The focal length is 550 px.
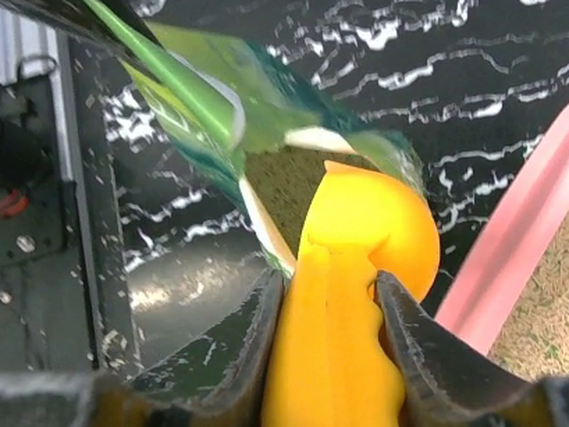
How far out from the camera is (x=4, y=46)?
0.632 metres

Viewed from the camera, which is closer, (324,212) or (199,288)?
(324,212)

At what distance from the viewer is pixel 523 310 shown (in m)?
0.417

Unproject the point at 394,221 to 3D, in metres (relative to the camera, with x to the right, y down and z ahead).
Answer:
(0.035, 0.003, 0.170)

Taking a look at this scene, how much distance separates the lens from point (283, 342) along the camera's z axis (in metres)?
0.102

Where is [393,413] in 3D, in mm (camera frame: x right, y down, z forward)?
(17, 31, 82)

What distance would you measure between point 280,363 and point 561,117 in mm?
358

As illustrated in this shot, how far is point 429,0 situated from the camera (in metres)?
0.521

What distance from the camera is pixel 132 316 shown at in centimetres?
51.1

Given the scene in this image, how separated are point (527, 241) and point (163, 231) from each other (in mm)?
336

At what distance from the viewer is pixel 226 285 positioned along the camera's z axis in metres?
0.495

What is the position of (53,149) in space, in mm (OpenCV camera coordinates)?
(-230, -64, 570)

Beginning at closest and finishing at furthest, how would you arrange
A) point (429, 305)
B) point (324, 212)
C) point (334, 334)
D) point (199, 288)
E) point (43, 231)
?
point (334, 334) → point (324, 212) → point (429, 305) → point (199, 288) → point (43, 231)

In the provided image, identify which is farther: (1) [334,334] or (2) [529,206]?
(2) [529,206]

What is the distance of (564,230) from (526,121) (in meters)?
0.104

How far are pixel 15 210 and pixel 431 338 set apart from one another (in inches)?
21.60

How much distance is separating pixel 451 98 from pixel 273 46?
18.5 centimetres

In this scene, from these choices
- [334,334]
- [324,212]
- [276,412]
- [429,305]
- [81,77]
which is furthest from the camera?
[81,77]

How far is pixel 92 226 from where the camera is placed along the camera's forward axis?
1.796 feet

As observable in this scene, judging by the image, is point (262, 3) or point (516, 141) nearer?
point (516, 141)

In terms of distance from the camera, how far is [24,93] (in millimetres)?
601

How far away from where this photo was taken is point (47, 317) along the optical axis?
0.527m
